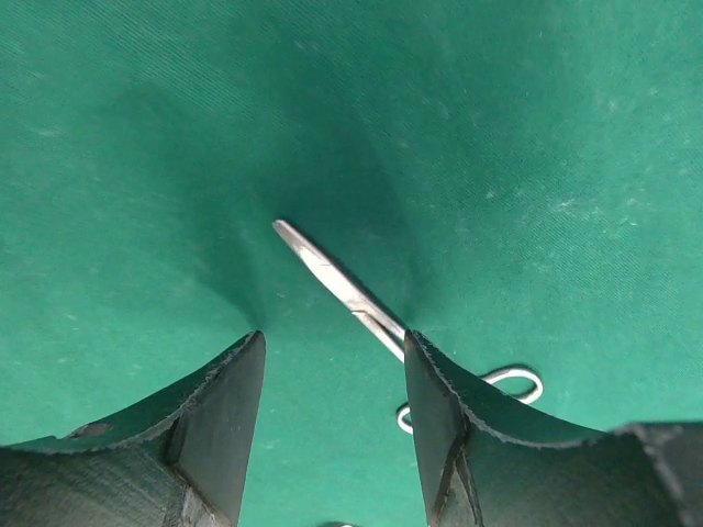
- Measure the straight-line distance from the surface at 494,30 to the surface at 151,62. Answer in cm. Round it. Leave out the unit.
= 8
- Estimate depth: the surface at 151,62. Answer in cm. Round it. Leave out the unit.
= 9
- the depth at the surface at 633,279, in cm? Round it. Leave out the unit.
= 14
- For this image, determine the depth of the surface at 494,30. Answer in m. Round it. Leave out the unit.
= 0.09
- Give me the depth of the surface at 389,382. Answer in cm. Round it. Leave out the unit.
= 18
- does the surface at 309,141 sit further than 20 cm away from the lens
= No.
